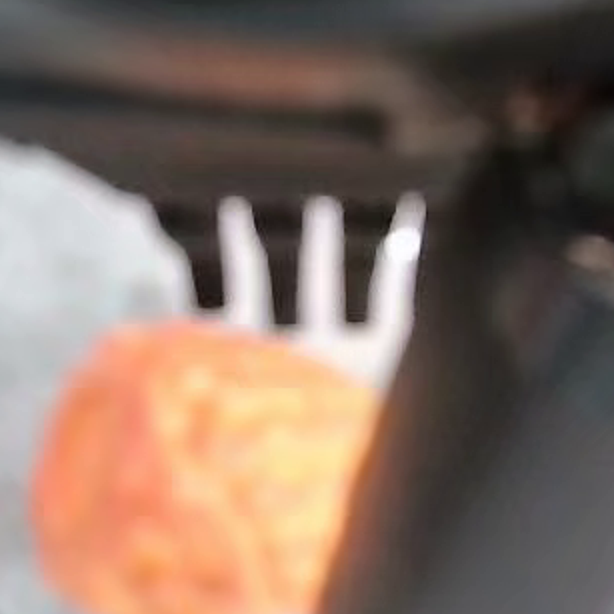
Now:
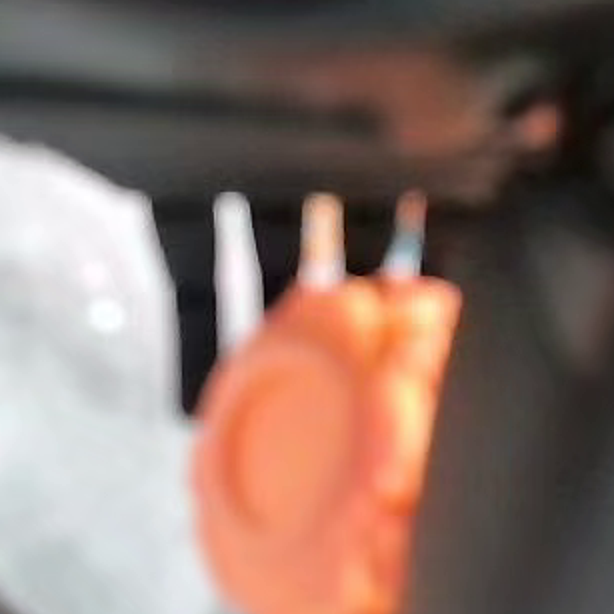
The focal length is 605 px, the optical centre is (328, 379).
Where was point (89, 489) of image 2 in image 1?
hidden
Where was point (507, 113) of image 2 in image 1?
on the gripper
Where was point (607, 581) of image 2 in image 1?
on the gripper
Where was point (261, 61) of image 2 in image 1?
on the gripper
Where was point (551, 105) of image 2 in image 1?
on the gripper
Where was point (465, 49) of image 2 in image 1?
on the gripper
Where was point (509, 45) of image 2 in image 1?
on the gripper
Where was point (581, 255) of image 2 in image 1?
on the gripper
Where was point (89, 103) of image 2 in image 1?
on the gripper
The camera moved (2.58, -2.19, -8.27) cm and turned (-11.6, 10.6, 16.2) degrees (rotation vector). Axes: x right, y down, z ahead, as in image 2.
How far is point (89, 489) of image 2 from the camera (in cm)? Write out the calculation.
Same point in image 1: hidden, so can't triangulate
Depth ≈ 61.1 cm
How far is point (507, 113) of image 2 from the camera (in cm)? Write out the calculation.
Same point in image 1: it moves with the camera, so can't triangulate
Depth ≈ 5.5 cm
